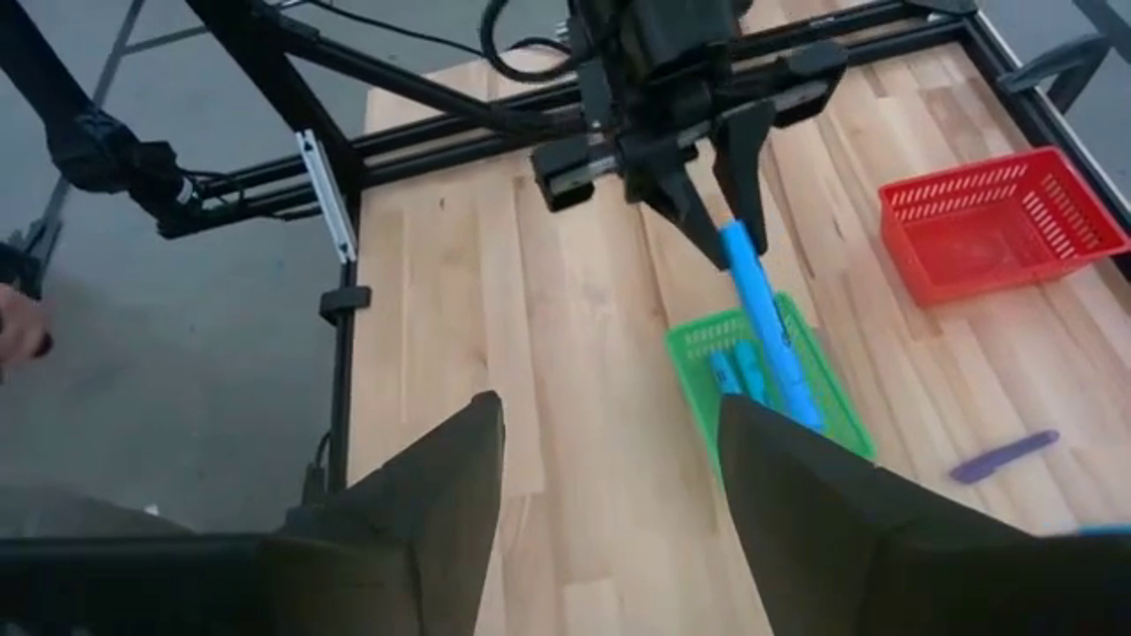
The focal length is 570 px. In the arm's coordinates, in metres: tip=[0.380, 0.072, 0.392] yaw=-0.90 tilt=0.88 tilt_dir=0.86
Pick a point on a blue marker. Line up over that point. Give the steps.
Blue marker: pixel (748, 274)
Where the gripper would land: (687, 582)
Gap right in the picture ≈ 0.053 m
Gap up in the picture ≈ 0.133 m
Picture right, in the arm's axes = (cos(yaw), sin(yaw)) = (cos(-0.90), sin(-0.90)) = (0.622, -0.783)
Picture up, in the arm's axes = (-sin(yaw), cos(yaw)) = (0.783, 0.622)
Move = gap right × picture right + gap up × picture up = 0.053 × (0.622, -0.783) + 0.133 × (0.783, 0.622) = (0.137, 0.041) m
Target = tip + move = (0.380, 0.072) + (0.137, 0.041) = (0.517, 0.113) m
Distance to move = √(0.137² + 0.041²) = 0.143 m
Already lined up (within 0.02 m)? 0.143 ≥ 0.02, so no
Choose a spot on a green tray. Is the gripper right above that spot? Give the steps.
Green tray: pixel (709, 334)
Where the gripper would land: (687, 582)
Gap right in the picture ≈ 0.040 m
Gap up in the picture ≈ 0.197 m
Picture right, in the arm's axes = (cos(yaw), sin(yaw)) = (cos(-0.90), sin(-0.90)) = (0.622, -0.783)
Picture up, in the arm's axes = (-sin(yaw), cos(yaw)) = (0.783, 0.622)
Move = gap right × picture right + gap up × picture up = 0.040 × (0.622, -0.783) + 0.197 × (0.783, 0.622) = (0.179, 0.091) m
Target = tip + move = (0.380, 0.072) + (0.179, 0.091) = (0.559, 0.163) m
Distance to move = √(0.179² + 0.091²) = 0.201 m
Lined up (within 0.02 m)? 0.201 ≥ 0.02, so no
